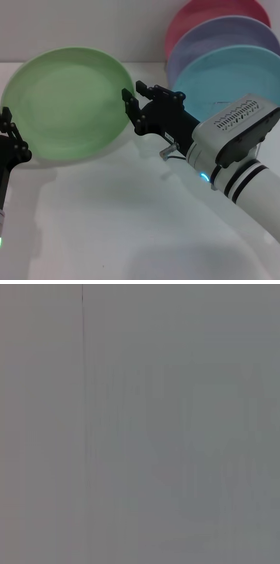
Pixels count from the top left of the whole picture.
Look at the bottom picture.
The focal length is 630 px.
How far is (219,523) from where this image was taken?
0.457m

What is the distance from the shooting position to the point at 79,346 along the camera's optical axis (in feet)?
1.588

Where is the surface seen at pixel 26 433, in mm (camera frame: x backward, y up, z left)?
(-479, -6, 83)

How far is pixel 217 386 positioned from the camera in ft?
1.544

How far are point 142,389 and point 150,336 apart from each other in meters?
0.041

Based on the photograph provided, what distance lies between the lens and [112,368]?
1.573 ft

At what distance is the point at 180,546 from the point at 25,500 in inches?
4.65

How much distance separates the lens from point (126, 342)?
1.578ft

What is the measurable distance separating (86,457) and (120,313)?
113 mm

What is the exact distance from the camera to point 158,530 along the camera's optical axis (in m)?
0.460

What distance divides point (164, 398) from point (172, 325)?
2.22 inches

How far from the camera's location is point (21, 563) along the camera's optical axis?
46.6 cm

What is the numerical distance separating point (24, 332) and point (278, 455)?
0.698ft

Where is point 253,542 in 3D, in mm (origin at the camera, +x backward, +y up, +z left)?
(-454, -86, -82)

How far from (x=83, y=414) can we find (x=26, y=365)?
58mm

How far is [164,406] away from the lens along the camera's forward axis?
472 mm

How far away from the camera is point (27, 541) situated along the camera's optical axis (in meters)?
0.468

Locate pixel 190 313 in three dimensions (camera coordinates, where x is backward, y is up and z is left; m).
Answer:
(-0.480, 0.084, -0.038)
